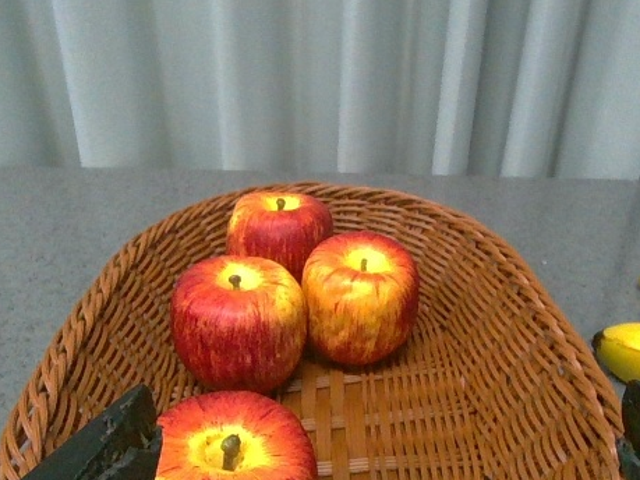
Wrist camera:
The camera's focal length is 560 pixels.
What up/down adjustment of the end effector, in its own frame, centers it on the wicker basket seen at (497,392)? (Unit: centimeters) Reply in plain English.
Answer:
For the arm to point straight at the wicker basket seen at (497,392), its up/down shift in the gripper frame is 12.1cm down.
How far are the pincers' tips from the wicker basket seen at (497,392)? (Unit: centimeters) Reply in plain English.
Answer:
The gap between the jaw tips and the wicker basket seen at (497,392) is about 19.6cm.
